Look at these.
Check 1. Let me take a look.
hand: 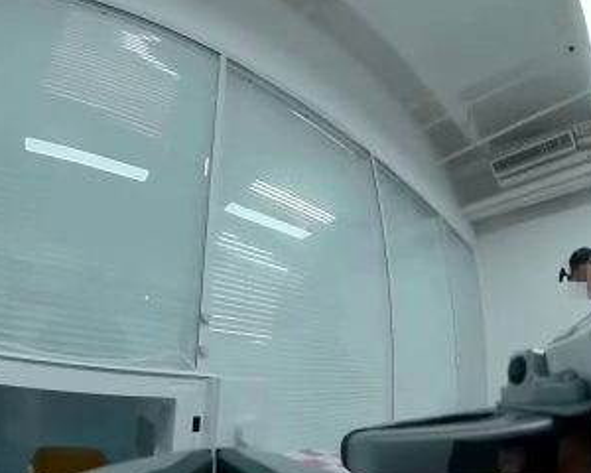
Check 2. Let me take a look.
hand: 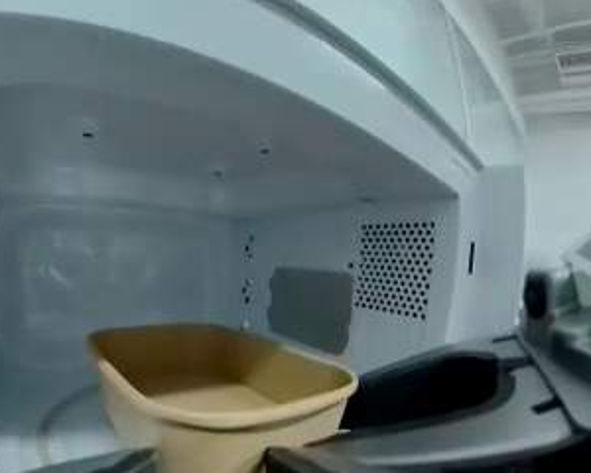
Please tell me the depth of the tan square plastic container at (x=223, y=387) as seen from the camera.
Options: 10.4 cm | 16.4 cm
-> 16.4 cm
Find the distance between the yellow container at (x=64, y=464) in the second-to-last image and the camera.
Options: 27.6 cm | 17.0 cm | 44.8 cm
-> 27.6 cm
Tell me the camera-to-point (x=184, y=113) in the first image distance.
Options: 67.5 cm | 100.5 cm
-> 100.5 cm
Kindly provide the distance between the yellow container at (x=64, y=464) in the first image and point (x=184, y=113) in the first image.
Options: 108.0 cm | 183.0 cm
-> 108.0 cm
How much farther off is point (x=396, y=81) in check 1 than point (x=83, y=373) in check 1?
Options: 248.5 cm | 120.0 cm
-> 248.5 cm
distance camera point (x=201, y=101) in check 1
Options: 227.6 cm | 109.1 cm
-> 109.1 cm
